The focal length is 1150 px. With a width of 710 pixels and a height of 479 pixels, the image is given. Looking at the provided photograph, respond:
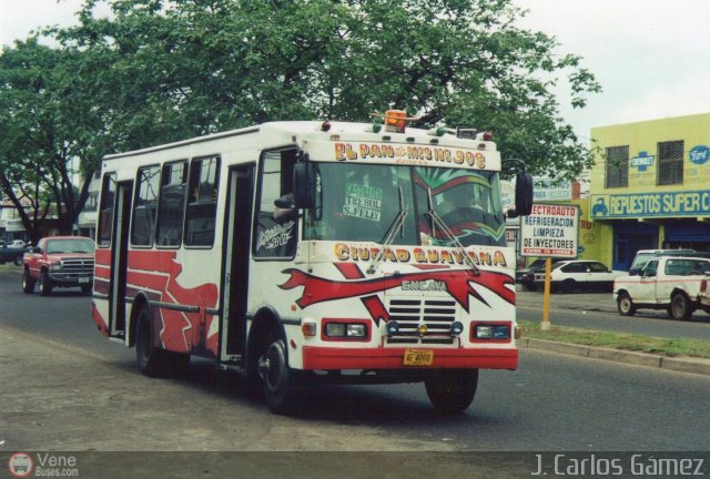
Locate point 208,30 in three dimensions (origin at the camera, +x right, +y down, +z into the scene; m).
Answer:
(-3.55, -5.05, 27.72)

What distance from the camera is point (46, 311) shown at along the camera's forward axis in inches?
1103

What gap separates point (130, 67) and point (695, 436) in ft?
68.6

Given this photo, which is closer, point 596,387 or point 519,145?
point 596,387

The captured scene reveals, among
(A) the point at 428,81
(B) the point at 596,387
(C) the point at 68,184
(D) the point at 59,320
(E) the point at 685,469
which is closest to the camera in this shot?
(E) the point at 685,469

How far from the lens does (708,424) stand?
1054 cm

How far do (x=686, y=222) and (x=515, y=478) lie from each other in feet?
137

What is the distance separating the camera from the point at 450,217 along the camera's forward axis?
10.7 m

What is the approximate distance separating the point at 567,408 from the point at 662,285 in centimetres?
2084

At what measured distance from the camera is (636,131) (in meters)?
49.8

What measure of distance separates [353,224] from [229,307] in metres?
2.28

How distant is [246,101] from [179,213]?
46.1 feet

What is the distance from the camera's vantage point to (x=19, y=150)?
55.9m

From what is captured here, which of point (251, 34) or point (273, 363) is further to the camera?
point (251, 34)

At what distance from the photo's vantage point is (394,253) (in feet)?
33.9

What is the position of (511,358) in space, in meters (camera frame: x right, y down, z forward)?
(1.46, 1.11, 10.66)

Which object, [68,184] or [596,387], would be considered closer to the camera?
[596,387]

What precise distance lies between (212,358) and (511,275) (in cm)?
344

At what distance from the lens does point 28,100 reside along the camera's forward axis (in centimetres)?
5069

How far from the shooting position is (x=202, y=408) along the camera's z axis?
37.1ft

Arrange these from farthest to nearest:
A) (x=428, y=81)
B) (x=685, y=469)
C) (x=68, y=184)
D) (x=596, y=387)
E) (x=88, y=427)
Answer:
(x=68, y=184) → (x=428, y=81) → (x=596, y=387) → (x=88, y=427) → (x=685, y=469)

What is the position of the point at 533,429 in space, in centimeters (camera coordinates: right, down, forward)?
(158, 168, 1016)

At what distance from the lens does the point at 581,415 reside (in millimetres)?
11070
